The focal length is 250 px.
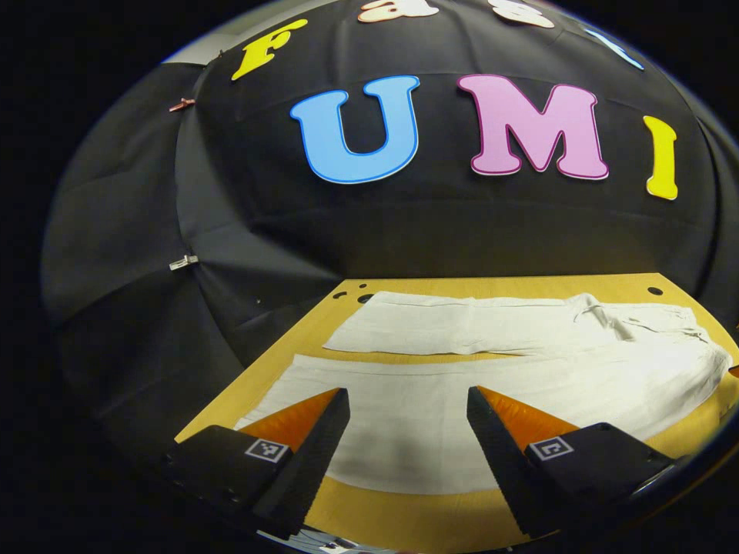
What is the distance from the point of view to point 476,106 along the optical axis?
39.9cm

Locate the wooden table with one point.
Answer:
(416, 524)

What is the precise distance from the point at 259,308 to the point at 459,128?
3.070ft

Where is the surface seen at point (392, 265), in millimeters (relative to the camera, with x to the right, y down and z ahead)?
(71, -42, 749)

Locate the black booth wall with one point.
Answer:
(453, 231)

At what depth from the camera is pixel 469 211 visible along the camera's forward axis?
566 millimetres

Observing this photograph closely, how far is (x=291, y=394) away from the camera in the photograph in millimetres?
372

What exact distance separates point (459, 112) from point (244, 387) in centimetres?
81.6

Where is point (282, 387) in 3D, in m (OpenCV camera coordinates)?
(-0.169, 0.227, 0.394)

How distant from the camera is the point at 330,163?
0.587 meters

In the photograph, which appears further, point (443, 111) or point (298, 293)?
point (298, 293)

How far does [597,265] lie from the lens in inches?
19.46

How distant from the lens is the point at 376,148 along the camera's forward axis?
1.757 feet

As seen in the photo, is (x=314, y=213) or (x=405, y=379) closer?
(x=405, y=379)

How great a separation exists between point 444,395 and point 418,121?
0.640 metres

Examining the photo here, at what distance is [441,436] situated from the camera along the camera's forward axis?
24.0cm

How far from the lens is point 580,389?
0.719ft

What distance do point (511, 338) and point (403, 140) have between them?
21.70 inches

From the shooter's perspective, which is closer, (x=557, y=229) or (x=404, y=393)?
(x=404, y=393)
